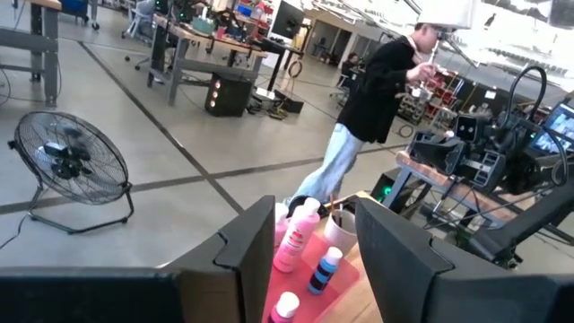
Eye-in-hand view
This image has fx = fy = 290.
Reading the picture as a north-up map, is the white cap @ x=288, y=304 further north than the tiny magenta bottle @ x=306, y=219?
no

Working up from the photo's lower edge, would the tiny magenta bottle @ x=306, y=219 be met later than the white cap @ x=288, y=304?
yes

